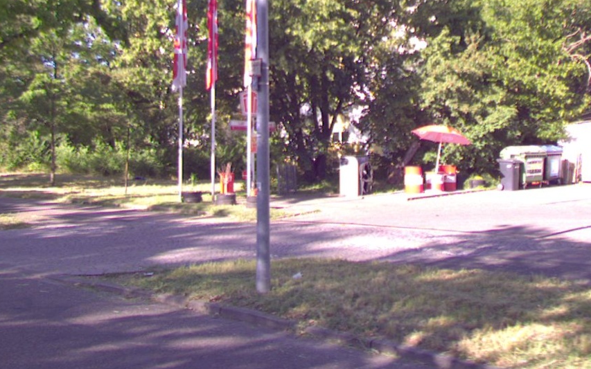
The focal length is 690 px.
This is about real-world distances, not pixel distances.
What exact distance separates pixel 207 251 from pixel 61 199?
17.6 m

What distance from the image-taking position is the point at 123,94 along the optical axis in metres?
41.9

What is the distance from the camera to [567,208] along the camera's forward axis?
58.3 feet

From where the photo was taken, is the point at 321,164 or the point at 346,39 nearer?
the point at 346,39

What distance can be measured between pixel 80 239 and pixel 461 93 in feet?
48.7

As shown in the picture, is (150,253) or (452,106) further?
(452,106)

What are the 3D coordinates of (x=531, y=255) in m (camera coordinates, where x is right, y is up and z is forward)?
(3.56, -1.05, 10.36)

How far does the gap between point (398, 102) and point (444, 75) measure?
1.95 metres

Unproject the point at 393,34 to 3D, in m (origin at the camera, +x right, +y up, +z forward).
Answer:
(3.59, 5.35, 24.86)

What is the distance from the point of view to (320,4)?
2175 cm

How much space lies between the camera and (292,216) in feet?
57.9

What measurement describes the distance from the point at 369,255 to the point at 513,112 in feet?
46.1

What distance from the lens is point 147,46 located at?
40.0 metres

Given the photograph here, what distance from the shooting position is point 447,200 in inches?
832

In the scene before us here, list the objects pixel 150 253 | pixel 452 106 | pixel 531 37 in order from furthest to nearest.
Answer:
pixel 531 37 > pixel 452 106 > pixel 150 253

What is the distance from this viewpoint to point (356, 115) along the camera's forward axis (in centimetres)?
2564

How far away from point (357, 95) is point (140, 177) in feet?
69.0

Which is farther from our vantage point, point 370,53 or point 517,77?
point 517,77

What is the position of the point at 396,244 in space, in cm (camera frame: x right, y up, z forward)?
(175, -99, 1194)

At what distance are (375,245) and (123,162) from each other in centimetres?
3225

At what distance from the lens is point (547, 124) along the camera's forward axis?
26770mm

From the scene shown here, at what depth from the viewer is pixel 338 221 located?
54.3ft

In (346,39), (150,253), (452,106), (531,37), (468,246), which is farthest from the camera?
(531,37)
